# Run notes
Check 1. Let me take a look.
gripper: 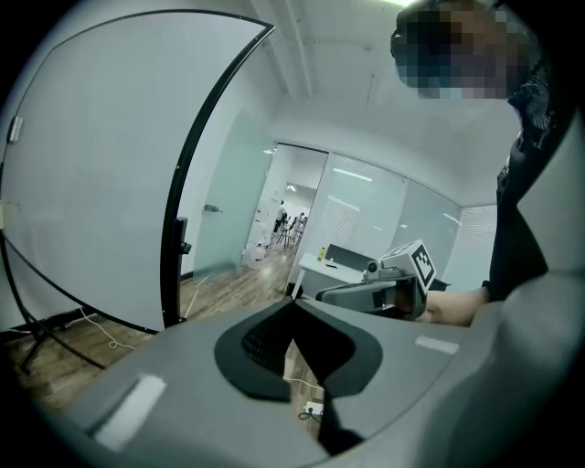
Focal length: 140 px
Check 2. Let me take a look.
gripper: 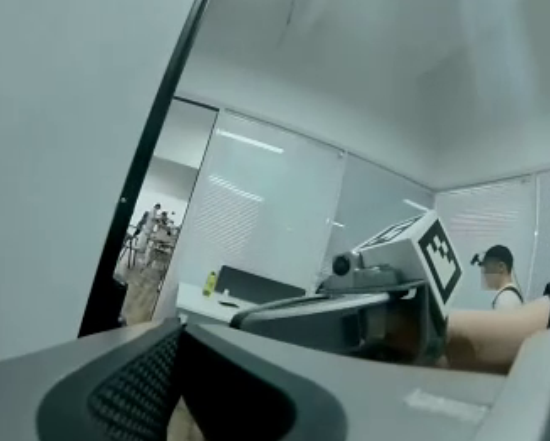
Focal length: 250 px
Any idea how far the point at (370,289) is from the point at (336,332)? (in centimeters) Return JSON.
{"result_cm": 4.7}
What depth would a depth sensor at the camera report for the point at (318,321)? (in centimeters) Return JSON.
{"result_cm": 16.9}
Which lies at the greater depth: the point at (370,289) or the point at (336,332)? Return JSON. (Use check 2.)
{"result": "point at (370,289)"}
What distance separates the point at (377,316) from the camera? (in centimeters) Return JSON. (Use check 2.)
{"result_cm": 18.9}
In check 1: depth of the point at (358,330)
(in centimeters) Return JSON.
{"result_cm": 5.8}
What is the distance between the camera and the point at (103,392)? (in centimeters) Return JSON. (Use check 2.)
{"result_cm": 5.3}
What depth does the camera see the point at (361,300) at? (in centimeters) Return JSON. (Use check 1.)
{"result_cm": 15.6}
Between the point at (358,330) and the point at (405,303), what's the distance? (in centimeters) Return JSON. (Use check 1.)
{"result_cm": 17.1}
